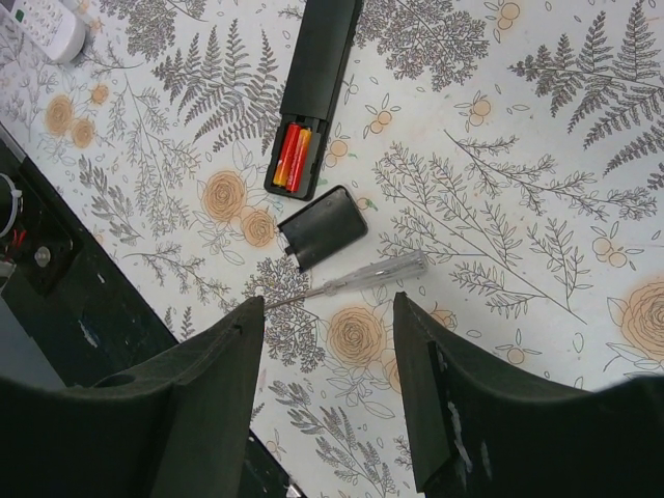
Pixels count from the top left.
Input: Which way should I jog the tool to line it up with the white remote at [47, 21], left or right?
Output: left
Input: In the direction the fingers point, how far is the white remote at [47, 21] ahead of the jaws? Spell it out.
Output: thirty-two centimetres
